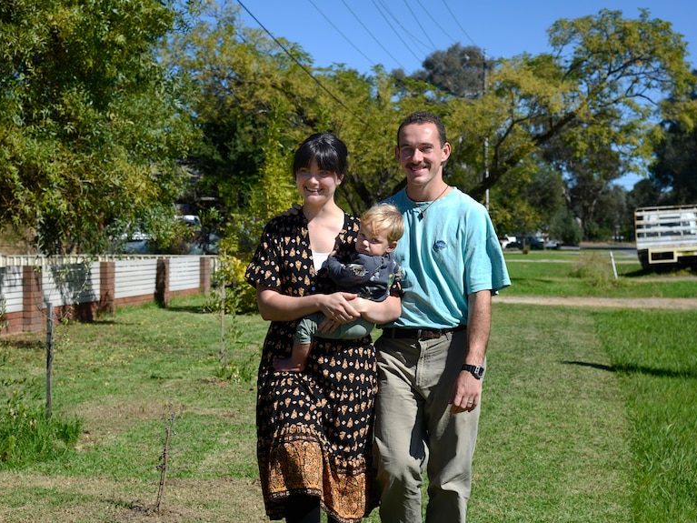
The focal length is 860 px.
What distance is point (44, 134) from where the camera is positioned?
11.4 meters

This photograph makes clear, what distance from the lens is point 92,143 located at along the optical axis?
12002mm

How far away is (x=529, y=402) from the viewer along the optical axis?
8569 mm

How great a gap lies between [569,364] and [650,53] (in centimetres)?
1711

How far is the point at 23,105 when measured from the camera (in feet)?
37.5

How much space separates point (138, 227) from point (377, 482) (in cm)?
1181

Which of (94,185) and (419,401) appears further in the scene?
(94,185)

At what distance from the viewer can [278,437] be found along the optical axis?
10.9ft

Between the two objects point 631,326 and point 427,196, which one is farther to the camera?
point 631,326

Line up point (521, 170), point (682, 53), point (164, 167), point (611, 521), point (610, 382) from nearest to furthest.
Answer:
point (611, 521) → point (610, 382) → point (164, 167) → point (682, 53) → point (521, 170)

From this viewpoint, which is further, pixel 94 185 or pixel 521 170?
pixel 521 170

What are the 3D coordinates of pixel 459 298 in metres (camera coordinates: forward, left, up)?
(3.71, -0.48, -0.16)

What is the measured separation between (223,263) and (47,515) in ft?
40.8

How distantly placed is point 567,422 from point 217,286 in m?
11.8

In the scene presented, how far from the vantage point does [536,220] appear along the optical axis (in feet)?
154

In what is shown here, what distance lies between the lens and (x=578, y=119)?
26.2 m

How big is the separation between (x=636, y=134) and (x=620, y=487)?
73.4 feet

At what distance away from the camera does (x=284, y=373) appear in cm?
344

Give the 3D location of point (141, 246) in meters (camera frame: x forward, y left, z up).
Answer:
(35.50, 8.55, 0.64)

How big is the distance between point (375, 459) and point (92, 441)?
3751 millimetres

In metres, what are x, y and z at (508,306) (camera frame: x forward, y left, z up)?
(20.30, -3.77, -1.07)

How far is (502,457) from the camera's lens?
6.43 m

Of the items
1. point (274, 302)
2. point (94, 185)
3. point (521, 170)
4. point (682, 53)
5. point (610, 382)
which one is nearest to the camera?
point (274, 302)
